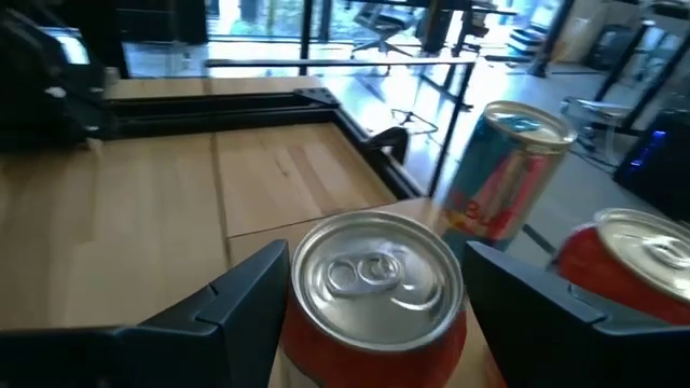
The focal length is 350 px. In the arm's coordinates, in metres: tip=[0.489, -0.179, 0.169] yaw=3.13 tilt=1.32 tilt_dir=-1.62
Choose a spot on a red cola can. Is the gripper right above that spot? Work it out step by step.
Red cola can: pixel (621, 258)
Where the gripper would land: (382, 265)
Error right in the picture ≈ 0.097 m
Error up in the picture ≈ 0.018 m
Picture right, in the arm's axes = (cos(yaw), sin(yaw)) = (cos(3.13), sin(3.13)) = (-1.000, 0.012)
Picture up, in the arm's axes = (-sin(yaw), cos(yaw)) = (-0.012, -1.000)
Move = error right * picture right + error up * picture up = 0.097 * (-1.000, 0.012) + 0.018 * (-0.012, -1.000) = (-0.097, -0.017) m
Goal = tip + move = (0.489, -0.179) + (-0.097, -0.017) = (0.392, -0.196) m
Length of the move = sqrt((-0.097)^2 + (-0.017)^2) = 0.098 m
Lined up (within 0.02 m)? 0.098 >= 0.02, so no
